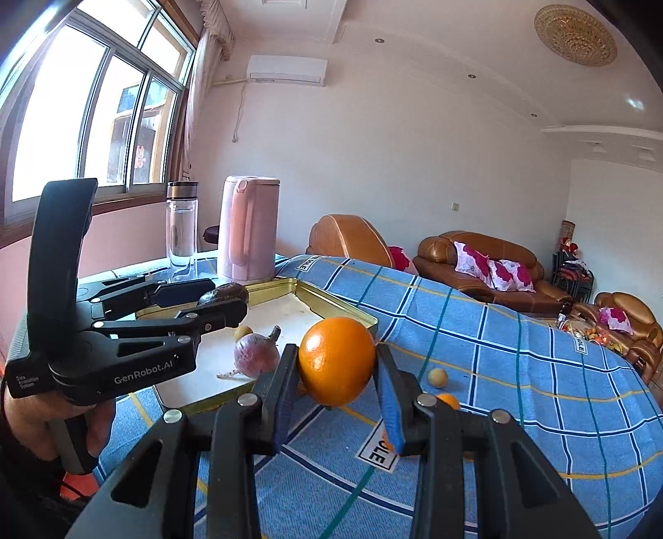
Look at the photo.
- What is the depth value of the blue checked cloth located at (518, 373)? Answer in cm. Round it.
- It's about 31 cm away.
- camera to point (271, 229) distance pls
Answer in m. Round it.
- Roughly 0.53 m from the viewpoint.
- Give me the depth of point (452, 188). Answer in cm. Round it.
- 259 cm, roughly.
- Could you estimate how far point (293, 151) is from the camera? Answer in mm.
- Close to 2277 mm.
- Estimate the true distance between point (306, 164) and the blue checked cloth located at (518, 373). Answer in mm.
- Somewhere around 2509 mm.
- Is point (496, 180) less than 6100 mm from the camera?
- yes
